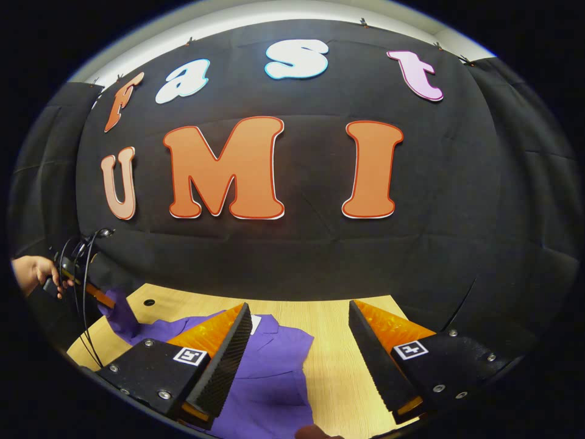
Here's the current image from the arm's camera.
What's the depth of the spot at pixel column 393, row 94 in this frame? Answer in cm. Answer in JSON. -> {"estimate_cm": 37.9}
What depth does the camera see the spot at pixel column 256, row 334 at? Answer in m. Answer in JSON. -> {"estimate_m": 0.485}
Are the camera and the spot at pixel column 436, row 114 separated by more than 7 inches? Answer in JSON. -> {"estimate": true}
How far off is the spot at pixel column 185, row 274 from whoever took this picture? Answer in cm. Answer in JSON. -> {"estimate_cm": 63.6}
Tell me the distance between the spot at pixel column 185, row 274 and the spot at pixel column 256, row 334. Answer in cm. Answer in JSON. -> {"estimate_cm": 36.8}
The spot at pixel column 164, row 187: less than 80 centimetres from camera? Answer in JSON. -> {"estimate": true}
